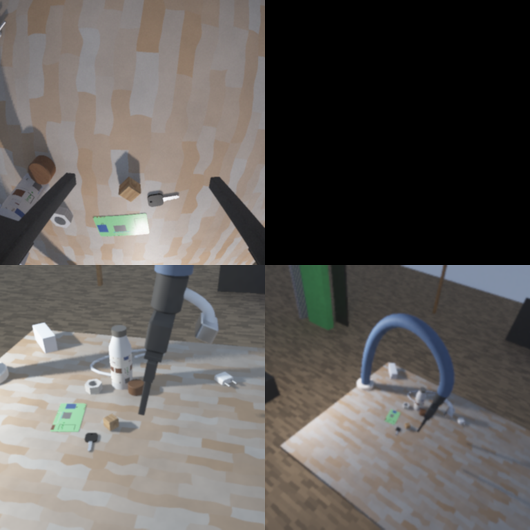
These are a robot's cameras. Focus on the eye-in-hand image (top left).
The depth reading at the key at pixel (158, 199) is two hundred forty-two millimetres.
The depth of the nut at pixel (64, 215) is two hundred forty millimetres.
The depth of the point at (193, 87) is one hundred eighty-nine millimetres.
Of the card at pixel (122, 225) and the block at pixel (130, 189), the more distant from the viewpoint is the card.
